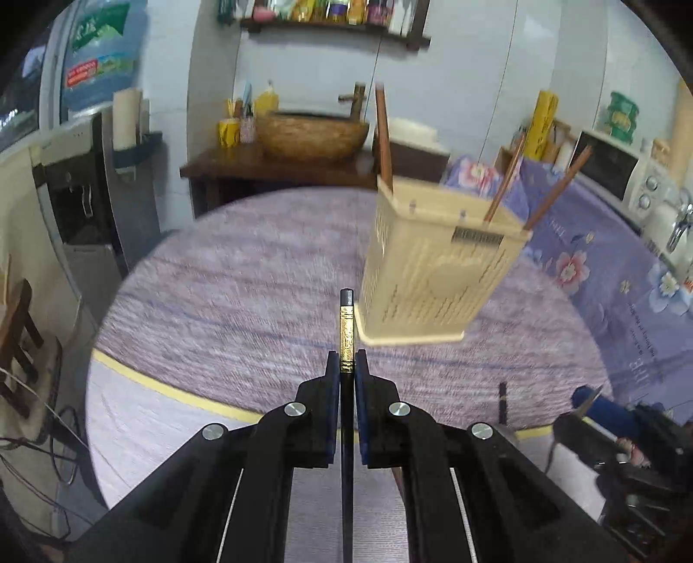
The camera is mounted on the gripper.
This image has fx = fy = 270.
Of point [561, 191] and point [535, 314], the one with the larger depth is point [535, 314].
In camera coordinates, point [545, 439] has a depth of 203 mm.
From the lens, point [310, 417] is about 79 mm away.
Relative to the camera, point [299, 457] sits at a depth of 66 mm.
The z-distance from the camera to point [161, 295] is 275 mm.
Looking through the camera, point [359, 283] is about 351 mm away.
